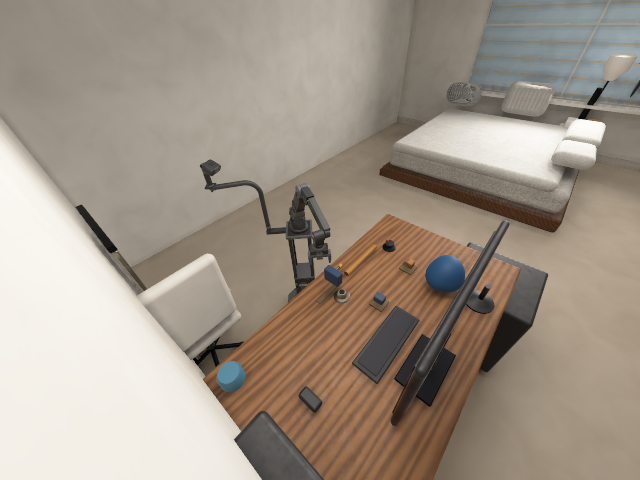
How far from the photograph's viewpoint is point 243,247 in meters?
3.083

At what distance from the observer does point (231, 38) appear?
106.51 inches

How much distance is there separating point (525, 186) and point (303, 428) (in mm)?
3430

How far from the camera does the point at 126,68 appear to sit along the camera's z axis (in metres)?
2.195

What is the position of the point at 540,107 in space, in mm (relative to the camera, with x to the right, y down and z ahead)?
(3411, -2050, 4024)

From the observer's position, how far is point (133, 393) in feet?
0.671

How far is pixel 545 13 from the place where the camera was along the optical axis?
378.9cm

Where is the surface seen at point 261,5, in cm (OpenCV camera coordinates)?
(-62.8, -251.6, 279.0)

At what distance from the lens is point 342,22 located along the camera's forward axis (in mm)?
3699

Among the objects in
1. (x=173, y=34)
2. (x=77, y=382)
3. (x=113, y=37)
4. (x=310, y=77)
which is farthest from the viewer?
(x=310, y=77)

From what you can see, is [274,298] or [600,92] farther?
[600,92]

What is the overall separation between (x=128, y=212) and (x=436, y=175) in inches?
148.88

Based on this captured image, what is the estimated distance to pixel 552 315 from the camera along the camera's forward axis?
226.1 cm

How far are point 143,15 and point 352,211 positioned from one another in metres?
2.763

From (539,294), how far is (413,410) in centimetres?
116.1

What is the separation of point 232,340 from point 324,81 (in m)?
3.744

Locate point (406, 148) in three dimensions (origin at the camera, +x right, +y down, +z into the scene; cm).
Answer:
(123.8, -131.0, 372.3)

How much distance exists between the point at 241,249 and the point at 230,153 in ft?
4.006

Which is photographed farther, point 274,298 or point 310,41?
point 310,41

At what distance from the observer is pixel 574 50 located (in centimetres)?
379.0

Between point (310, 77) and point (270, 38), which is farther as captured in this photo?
point (310, 77)

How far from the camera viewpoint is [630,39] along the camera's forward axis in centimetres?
342.9

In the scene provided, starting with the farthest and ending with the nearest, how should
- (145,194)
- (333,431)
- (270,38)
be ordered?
(270,38)
(145,194)
(333,431)
